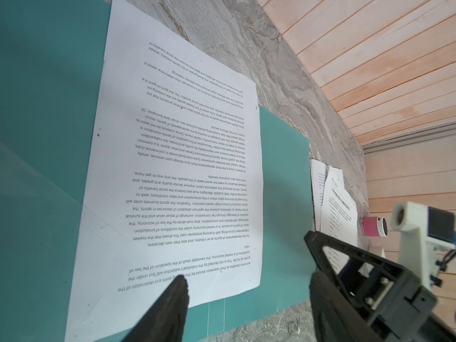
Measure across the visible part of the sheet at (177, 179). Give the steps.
True size ≈ 21.9 cm
Opposite edges: (88, 167), (261, 191)
Size in the image = √((261 - 88)² + (191 - 167)²) = 175 px
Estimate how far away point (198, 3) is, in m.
0.293
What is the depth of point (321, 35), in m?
0.501
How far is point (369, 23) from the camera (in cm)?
46.9
